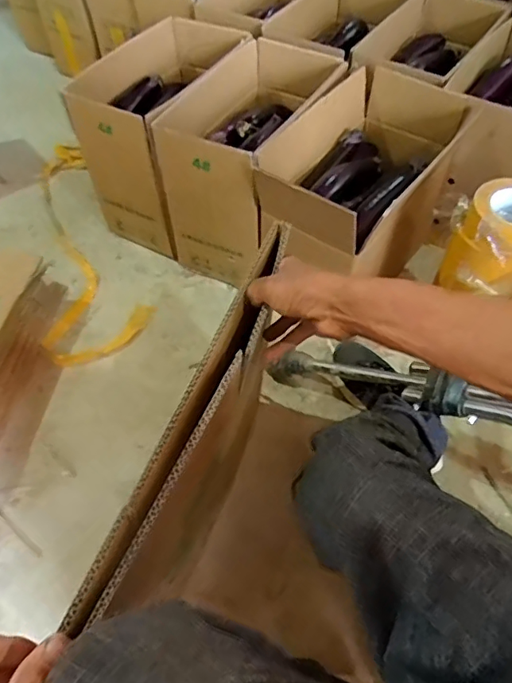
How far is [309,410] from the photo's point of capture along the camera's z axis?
950 millimetres

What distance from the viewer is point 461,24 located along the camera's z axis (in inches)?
49.24

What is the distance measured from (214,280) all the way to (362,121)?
445 mm

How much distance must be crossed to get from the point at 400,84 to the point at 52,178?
34.50 inches

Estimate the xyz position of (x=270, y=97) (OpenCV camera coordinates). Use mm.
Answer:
(32, -536, 1164)

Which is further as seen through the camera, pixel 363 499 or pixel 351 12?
pixel 351 12

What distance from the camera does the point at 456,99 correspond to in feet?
3.10

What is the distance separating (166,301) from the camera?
1.11 metres

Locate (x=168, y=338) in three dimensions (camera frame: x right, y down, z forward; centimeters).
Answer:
(-17.2, -0.5, 104.4)

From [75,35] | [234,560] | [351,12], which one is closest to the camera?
[234,560]

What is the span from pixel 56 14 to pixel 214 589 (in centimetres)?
156.0

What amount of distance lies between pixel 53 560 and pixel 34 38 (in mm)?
1747

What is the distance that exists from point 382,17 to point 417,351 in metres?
1.22

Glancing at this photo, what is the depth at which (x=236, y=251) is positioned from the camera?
1.04 meters

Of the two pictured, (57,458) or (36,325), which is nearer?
(57,458)

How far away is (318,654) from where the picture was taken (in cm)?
75.4

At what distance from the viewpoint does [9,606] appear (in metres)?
0.74

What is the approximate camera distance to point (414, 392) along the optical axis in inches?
30.27

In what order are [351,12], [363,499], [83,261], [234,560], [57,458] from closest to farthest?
1. [363,499]
2. [234,560]
3. [57,458]
4. [83,261]
5. [351,12]

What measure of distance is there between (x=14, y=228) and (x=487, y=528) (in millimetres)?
1273

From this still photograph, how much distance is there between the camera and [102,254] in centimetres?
116.7

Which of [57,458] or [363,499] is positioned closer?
[363,499]

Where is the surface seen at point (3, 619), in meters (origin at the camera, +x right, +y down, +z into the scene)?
(-0.347, 0.382, 0.728)
